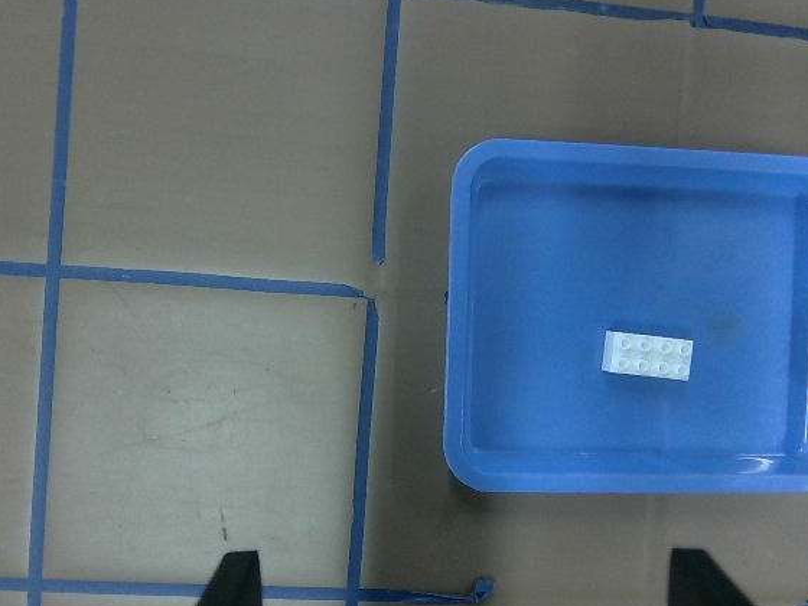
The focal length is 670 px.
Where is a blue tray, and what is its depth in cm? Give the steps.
Position in the image: (712, 248)
Edge pixels: (648, 490), (661, 149)
Apparent span = sqrt((661 - 648)**2 + (490 - 149)**2) = 341 px
Real span ~ 26.4 cm
Depth = focal length * real span / apparent span = 670 * 26.4 / 341 = 51.9 cm
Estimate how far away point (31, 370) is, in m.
0.50
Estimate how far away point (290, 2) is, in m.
0.51
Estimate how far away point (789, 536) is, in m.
0.56
